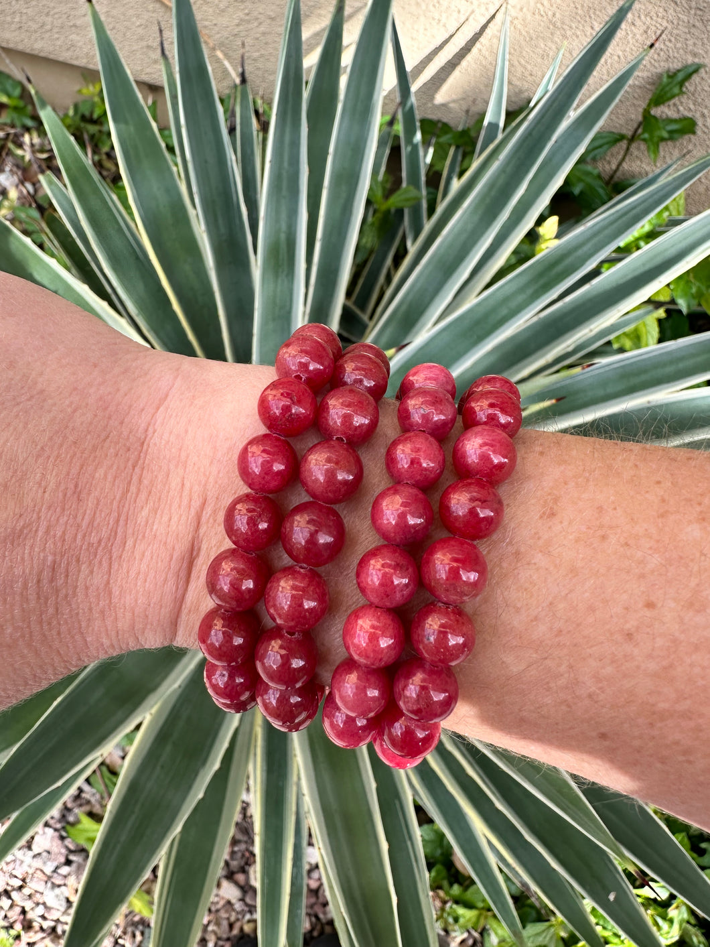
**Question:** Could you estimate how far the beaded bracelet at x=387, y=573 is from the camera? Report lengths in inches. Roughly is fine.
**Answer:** 5 inches.

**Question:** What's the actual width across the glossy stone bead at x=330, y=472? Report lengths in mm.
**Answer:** 10 millimetres.

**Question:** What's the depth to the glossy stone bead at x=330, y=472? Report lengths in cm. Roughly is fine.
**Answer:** 13 centimetres.

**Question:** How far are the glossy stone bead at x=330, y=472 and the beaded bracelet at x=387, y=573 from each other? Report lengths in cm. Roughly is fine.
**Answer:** 2 centimetres.

